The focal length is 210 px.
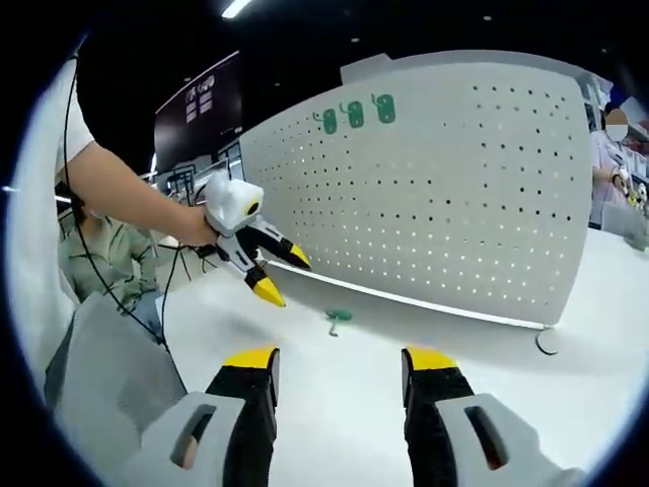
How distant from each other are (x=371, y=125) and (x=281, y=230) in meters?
0.325

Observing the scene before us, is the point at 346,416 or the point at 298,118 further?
the point at 298,118

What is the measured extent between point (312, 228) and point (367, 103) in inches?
10.26

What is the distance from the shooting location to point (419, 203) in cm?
28.2

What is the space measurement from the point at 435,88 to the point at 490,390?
1.239ft

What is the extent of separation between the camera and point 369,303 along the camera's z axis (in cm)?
37.1

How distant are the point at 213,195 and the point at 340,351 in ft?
0.890

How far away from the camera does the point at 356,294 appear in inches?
15.90

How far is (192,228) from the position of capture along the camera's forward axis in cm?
26.6

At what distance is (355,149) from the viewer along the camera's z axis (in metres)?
0.308

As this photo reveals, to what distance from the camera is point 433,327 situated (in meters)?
0.289

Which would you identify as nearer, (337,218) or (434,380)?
(434,380)

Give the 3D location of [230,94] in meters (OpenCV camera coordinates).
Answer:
(-0.363, -0.529, 0.526)

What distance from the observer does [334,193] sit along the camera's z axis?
0.366m

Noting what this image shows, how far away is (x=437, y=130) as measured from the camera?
0.734ft

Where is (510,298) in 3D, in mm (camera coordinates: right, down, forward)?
(257, 73, 234)

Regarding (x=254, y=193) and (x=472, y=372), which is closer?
(x=472, y=372)
